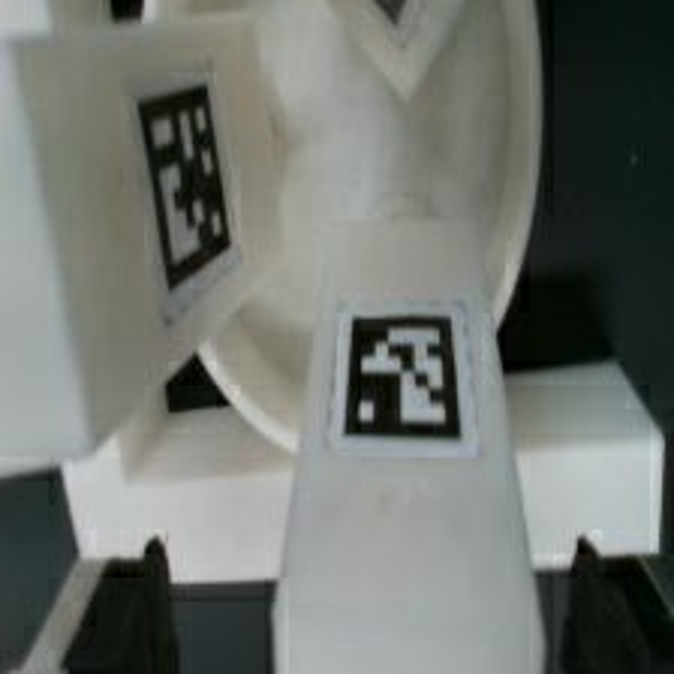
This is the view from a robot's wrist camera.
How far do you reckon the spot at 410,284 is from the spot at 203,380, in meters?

I get 0.091 m.

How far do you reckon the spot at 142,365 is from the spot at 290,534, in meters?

I get 0.031 m.

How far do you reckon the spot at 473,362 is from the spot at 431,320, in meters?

I get 0.011 m.

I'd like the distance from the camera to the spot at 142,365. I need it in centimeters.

The spot at 142,365 sits about 8.1 cm away.

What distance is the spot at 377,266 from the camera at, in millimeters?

Looks like 109 mm.

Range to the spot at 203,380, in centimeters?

16.7 cm or so.

